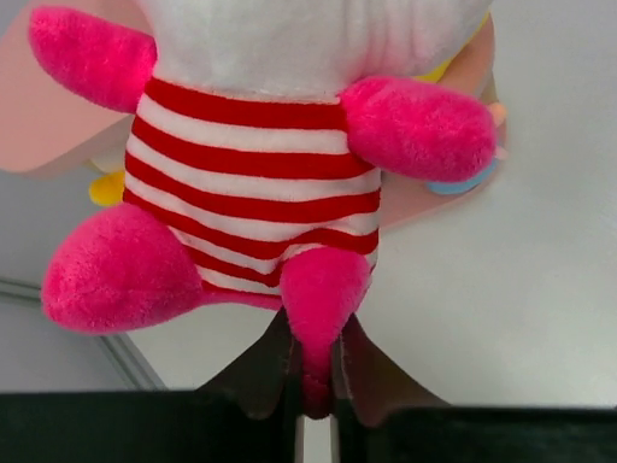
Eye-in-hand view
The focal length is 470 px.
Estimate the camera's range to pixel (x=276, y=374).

~0.085 m

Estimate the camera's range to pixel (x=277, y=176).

~0.119 m

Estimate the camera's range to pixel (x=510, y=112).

~0.560 m

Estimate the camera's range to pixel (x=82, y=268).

~0.117 m

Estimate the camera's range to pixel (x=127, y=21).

~0.325 m

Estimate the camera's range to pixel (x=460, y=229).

~0.546 m

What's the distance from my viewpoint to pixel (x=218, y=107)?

~0.115 m

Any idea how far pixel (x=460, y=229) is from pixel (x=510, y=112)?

~0.153 m

